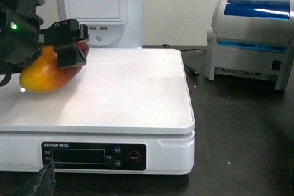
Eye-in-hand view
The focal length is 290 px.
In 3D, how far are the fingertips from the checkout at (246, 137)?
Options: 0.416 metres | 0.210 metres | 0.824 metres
0.416 metres
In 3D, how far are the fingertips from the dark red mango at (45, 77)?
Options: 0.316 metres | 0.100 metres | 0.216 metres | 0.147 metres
0.316 metres
